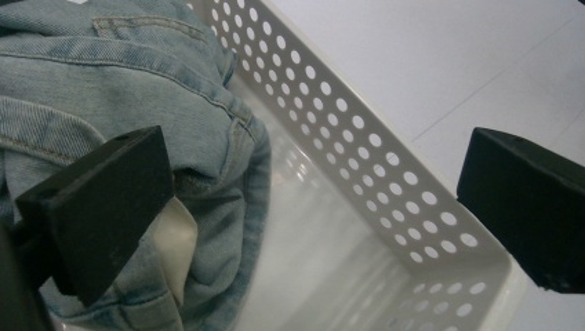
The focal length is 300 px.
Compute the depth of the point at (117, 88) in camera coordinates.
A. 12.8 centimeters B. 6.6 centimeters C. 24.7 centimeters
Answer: A
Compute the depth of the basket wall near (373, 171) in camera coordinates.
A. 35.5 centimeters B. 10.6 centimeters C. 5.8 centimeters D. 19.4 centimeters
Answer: D
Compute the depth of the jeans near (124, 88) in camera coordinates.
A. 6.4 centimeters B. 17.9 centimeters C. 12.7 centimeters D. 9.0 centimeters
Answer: C
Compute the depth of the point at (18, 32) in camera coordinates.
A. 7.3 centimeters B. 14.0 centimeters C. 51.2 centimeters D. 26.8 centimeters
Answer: B
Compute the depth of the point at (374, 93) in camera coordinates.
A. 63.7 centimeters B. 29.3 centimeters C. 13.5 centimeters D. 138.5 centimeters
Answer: B
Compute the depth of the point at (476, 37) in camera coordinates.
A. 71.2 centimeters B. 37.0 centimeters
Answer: B
